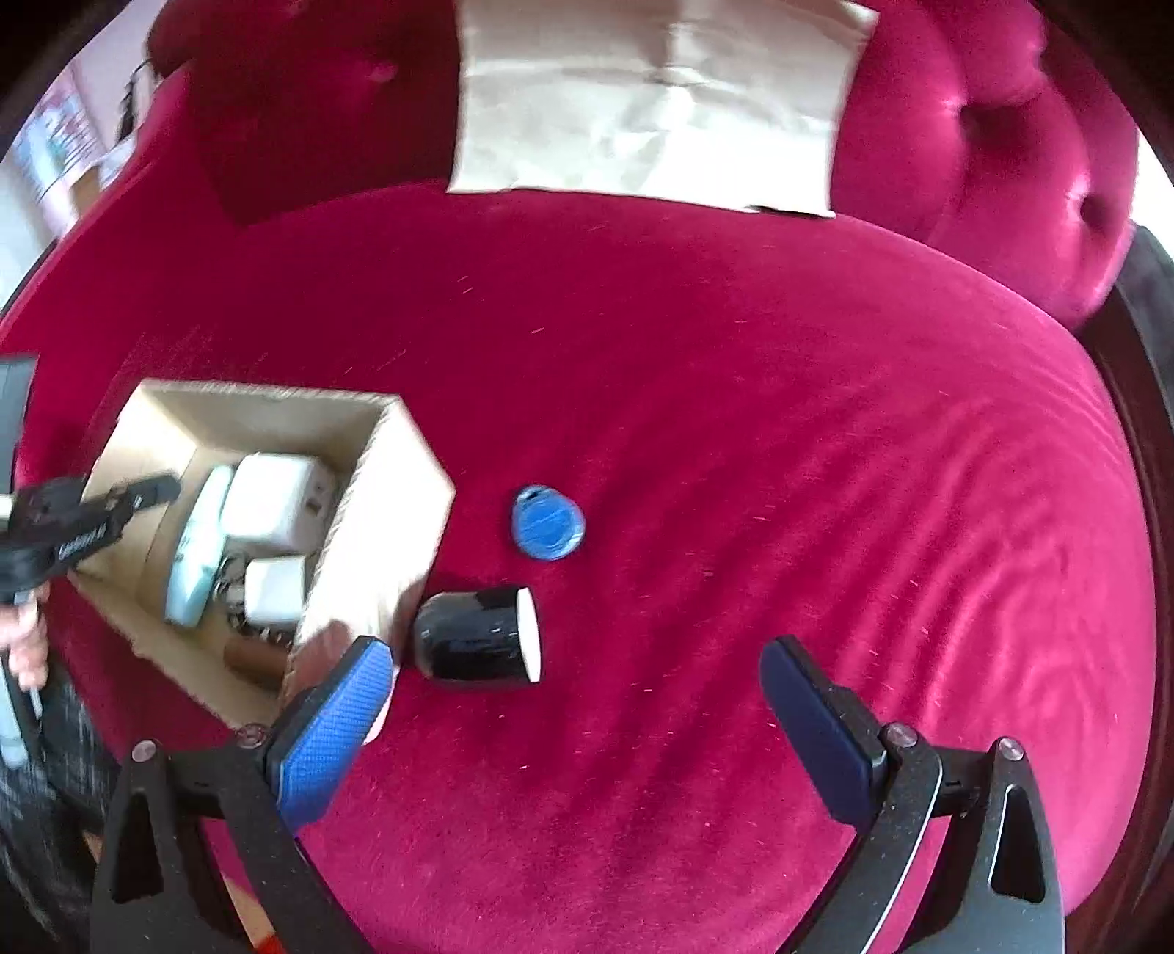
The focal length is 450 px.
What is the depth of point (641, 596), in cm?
17.2
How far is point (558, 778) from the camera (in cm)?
14.8
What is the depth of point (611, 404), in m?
0.203
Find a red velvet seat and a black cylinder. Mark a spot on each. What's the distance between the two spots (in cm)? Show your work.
Red velvet seat: pixel (825, 432), depth ≈ 19.0 cm
Black cylinder: pixel (470, 637), depth ≈ 13.8 cm
Offset across the image ≈ 17.2 cm
Depth offset = 19.0 − 13.8 = 5.2 cm
Straight-line distance = √(offset across the image² + depth offset²) = √(17.2² + 5.2²) = 18.0 cm
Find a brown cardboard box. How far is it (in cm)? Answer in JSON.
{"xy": [376, 558], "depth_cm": 13.5}
